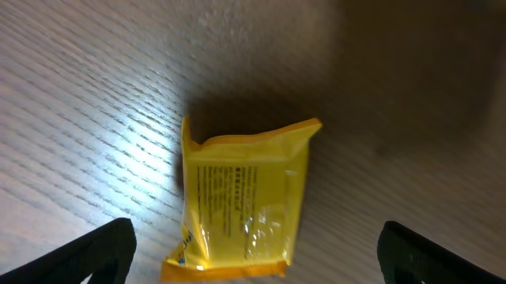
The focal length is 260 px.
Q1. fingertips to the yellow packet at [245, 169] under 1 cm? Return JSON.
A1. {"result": false}

